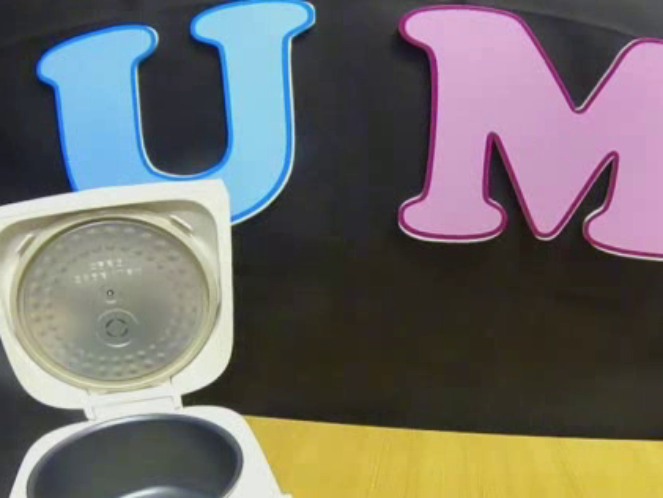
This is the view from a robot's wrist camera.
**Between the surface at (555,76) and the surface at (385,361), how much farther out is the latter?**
162 mm.

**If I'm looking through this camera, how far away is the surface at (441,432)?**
679 mm.

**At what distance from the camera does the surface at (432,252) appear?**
565 mm.

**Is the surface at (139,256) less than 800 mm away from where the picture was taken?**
Yes.

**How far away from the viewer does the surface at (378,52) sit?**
490 mm.

